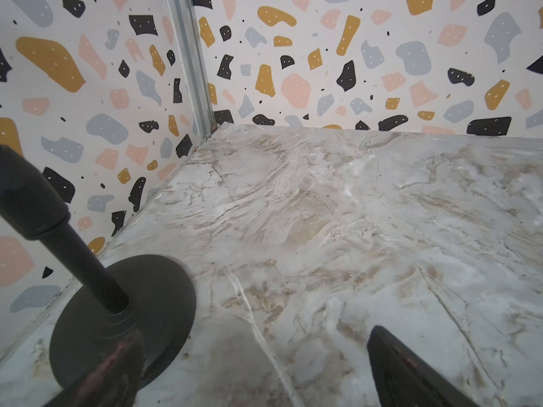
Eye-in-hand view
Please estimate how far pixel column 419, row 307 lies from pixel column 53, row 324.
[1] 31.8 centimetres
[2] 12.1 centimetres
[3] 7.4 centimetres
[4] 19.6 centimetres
1
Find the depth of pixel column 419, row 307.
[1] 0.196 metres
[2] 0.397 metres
1
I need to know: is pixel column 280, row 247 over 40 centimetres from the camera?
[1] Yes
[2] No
2
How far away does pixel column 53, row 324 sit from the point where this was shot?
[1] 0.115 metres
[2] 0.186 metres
2
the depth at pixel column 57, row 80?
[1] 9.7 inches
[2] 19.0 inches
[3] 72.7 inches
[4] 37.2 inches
1
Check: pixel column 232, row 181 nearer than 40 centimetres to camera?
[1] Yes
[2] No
1
